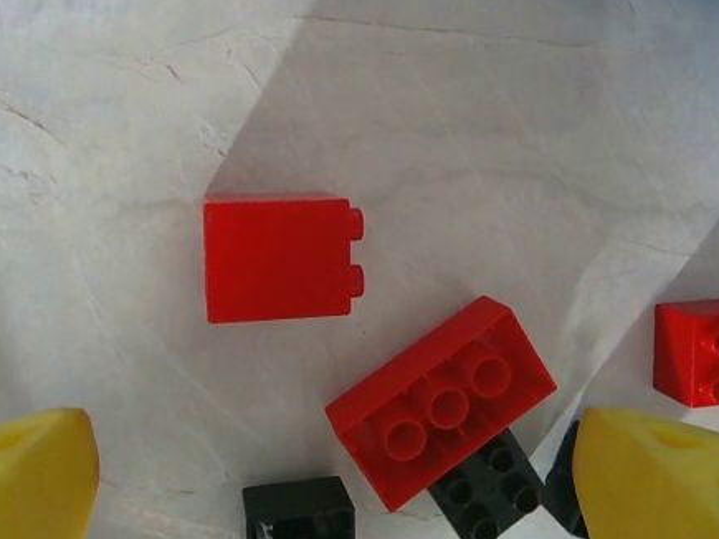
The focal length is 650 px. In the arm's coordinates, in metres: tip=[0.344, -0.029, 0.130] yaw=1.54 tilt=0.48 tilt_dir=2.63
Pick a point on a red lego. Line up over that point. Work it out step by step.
Red lego: pixel (275, 250)
Spot straight below the gripper: (261, 325)
Offset right in the image ≈ 0.003 m
Offset up in the image ≈ 0.019 m
Image right, in the arm's axes = (cos(yaw), sin(yaw)) = (cos(1.54), sin(1.54)) = (0.031, 1.000)
Image up, in the arm's axes = (-sin(yaw), cos(yaw)) = (-1.000, 0.031)
Move = offset right · image right + offset up · image up = 0.003 · (0.031, 1.000) + 0.019 · (-1.000, 0.031) = (-0.019, 0.004) m
New position = tip + move = (0.344, -0.029) + (-0.019, 0.004) = (0.325, -0.025) m
Length of the move = √((-0.019)² + 0.004²) = 0.019 m
Lined up already (within 0.02 m)? 0.019 < 0.02, so yes
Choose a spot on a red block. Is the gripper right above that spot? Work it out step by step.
Red block: pixel (468, 377)
Spot straight below the gripper: (261, 325)
Offset right in the image ≈ 0.064 m
Offset up in the image ≈ -0.023 m
Image right, in the arm's axes = (cos(yaw), sin(yaw)) = (cos(1.54), sin(1.54)) = (0.031, 1.000)
Image up, in the arm's axes = (-sin(yaw), cos(yaw)) = (-1.000, 0.031)
Move = offset right · image right + offset up · image up = 0.064 · (0.031, 1.000) + (-0.023) · (-1.000, 0.031) = (0.025, 0.063) m
New position = tip + move = (0.344, -0.029) + (0.025, 0.063) = (0.369, 0.034) m
Length of the move = √(0.025² + 0.063²) = 0.068 m
Lined up (within 0.02 m)? 0.068 ≥ 0.02, so no
